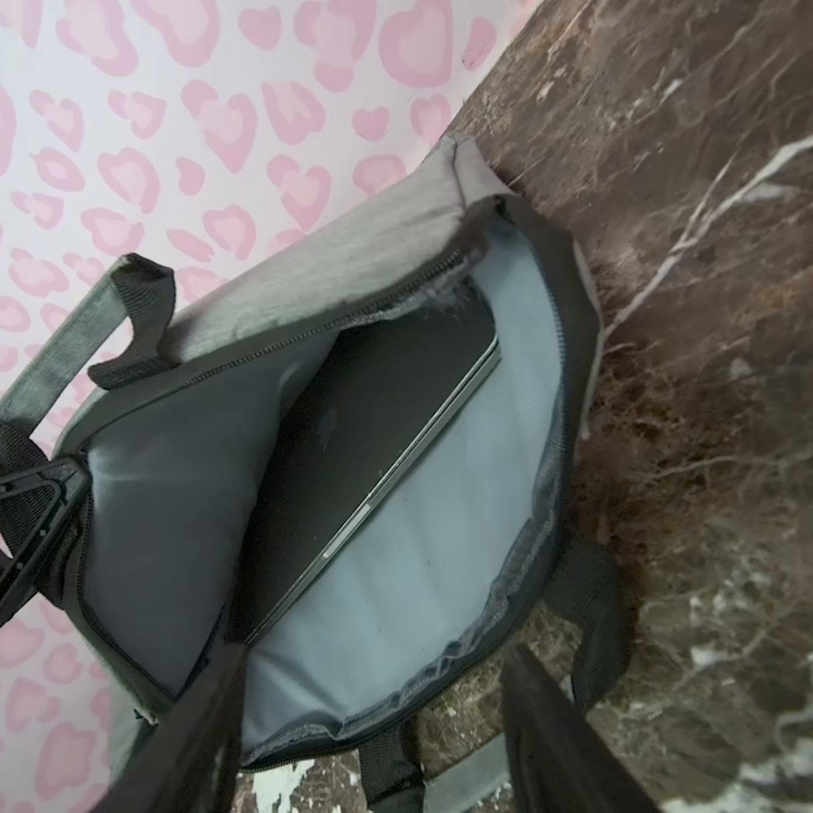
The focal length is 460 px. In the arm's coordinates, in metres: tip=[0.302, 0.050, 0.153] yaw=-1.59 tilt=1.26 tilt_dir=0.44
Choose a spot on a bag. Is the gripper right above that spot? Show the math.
Bag: pixel (435, 580)
Going straight down, the gripper lands at: (689, 691)
Gap right in the picture ≈ -0.110 m
Gap up in the picture ≈ 0.054 m
Picture right, in the arm's axes = (cos(yaw), sin(yaw)) = (cos(-1.59), sin(-1.59)) = (-0.019, -1.000)
Picture up, in the arm's axes = (-sin(yaw), cos(yaw)) = (1.000, -0.019)
Move = gap right · picture right + gap up · picture up = -0.110 · (-0.019, -1.000) + 0.054 · (1.000, -0.019) = (0.056, 0.109) m
New position = tip + move = (0.302, 0.050) + (0.056, 0.109) = (0.358, 0.159) m
Length of the move = √(0.056² + 0.109²) = 0.123 m
Lined up (within 0.02 m)? 0.123 ≥ 0.02, so no
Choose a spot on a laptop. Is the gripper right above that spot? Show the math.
Laptop: pixel (322, 506)
Going straight down, the gripper lands at: (689, 691)
Gap right in the picture ≈ -0.195 m
Gap up in the picture ≈ 0.114 m
Picture right, in the arm's axes = (cos(yaw), sin(yaw)) = (cos(-1.59), sin(-1.59)) = (-0.019, -1.000)
Picture up, in the arm's axes = (-sin(yaw), cos(yaw)) = (1.000, -0.019)
Move = gap right · picture right + gap up · picture up = -0.195 · (-0.019, -1.000) + 0.114 · (1.000, -0.019) = (0.118, 0.193) m
New position = tip + move = (0.302, 0.050) + (0.118, 0.193) = (0.420, 0.243) m
Length of the move = √(0.118² + 0.193²) = 0.226 m
Lined up (within 0.02 m)? 0.226 ≥ 0.02, so no
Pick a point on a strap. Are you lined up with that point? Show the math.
Strap: pixel (390, 755)
Going straight down, the gripper lands at: (689, 691)
Gap right in the picture ≈ -0.153 m
Gap up in the picture ≈ -0.025 m
Picture right, in the arm's axes = (cos(yaw), sin(yaw)) = (cos(-1.59), sin(-1.59)) = (-0.019, -1.000)
Picture up, in the arm's axes = (-sin(yaw), cos(yaw)) = (1.000, -0.019)
Move = gap right · picture right + gap up · picture up = -0.153 · (-0.019, -1.000) + (-0.025) · (1.000, -0.019) = (-0.022, 0.153) m
New position = tip + move = (0.302, 0.050) + (-0.022, 0.153) = (0.280, 0.203) m
Length of the move = √((-0.022)² + 0.153²) = 0.155 m
Lined up (within 0.02 m)? 0.155 ≥ 0.02, so no
